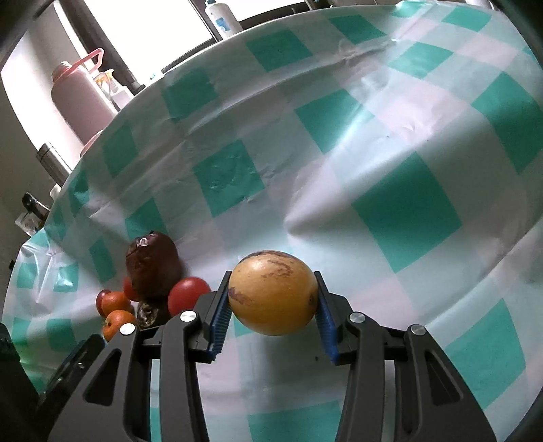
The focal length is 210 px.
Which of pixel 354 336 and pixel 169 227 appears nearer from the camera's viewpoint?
pixel 354 336

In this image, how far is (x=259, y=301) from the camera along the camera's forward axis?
8.6cm

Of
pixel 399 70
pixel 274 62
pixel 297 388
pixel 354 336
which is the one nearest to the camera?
pixel 354 336

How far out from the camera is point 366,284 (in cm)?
11.3

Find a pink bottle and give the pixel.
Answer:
[81,102]

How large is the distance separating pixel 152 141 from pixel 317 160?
17.9 centimetres

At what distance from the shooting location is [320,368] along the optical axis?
0.306 feet

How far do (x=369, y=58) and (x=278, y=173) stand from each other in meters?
0.17

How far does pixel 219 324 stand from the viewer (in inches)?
3.11

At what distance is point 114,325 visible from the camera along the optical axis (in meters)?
0.14

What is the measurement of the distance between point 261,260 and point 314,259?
5.7 centimetres

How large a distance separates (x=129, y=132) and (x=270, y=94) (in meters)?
0.18

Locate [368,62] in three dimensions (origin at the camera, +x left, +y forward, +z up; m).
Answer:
(-0.100, 0.152, 0.171)

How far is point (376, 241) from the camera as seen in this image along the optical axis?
4.84 inches

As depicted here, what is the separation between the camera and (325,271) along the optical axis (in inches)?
5.17

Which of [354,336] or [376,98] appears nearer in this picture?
[354,336]

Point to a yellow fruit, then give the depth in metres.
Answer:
[273, 292], 0.086 metres

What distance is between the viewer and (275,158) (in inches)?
7.05

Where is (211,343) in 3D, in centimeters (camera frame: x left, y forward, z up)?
(2.3, 6.7, -4.4)
